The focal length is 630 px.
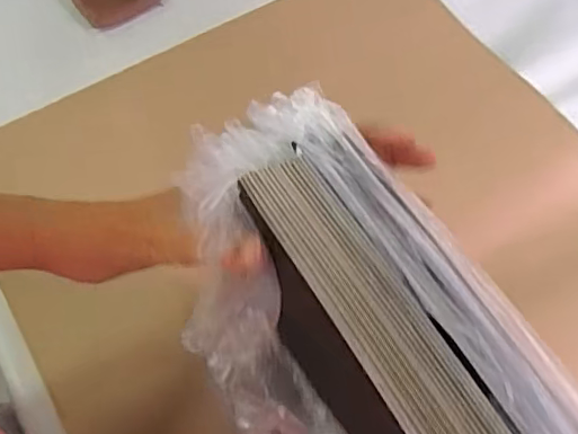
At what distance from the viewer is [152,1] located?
747 mm

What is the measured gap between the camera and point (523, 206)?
2.426 ft

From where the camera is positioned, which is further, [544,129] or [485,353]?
[544,129]

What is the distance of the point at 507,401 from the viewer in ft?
0.778

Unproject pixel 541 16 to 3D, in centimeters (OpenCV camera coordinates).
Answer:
(31.9, -25.8, 82.5)

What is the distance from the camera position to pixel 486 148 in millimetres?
756

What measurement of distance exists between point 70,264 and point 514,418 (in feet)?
0.826

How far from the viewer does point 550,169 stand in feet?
2.426

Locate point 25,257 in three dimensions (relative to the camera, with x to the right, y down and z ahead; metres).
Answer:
(-0.163, 0.025, 0.377)

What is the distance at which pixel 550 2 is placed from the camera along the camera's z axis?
834mm

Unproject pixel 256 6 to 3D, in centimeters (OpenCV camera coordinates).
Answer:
(-4.2, -26.5, 77.4)

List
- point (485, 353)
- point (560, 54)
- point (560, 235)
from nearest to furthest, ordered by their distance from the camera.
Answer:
point (485, 353) → point (560, 235) → point (560, 54)

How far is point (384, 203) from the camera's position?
0.836 ft

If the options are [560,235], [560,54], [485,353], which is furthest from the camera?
[560,54]

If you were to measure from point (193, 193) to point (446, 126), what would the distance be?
21.70 inches

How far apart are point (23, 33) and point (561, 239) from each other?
0.663 meters

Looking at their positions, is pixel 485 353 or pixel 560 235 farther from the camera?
pixel 560 235

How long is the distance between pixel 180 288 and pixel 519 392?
0.396 metres

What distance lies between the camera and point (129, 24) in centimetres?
73.4

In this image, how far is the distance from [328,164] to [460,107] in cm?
54.4

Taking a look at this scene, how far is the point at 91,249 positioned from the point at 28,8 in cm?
51.4

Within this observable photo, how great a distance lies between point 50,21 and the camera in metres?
0.731
